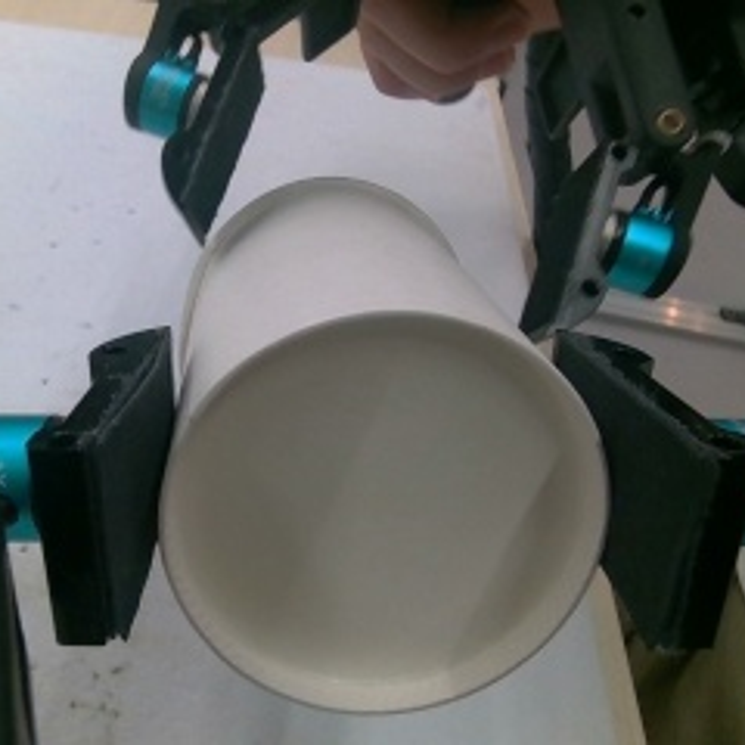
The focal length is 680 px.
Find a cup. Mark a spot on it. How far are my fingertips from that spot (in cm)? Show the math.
Where the fingertips would meet: at (359, 416), depth ~ 11.4 cm
Cup: at (386, 504), depth ~ 8.5 cm
Forward = object depth - fingertip depth = 8.5 - 11.4 = -2.9 cm
Right of the fingertips ~ 0.1 cm
Down from the fingertips ~ 0.9 cm
Straight-line distance = sqrt(forward**2 + right**2 + down**2) = sqrt((-2.9)**2 + 0.1**2 + 0.9**2) = 3.0 cm
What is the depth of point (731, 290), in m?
1.28
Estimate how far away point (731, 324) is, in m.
1.21
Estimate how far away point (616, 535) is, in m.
0.09
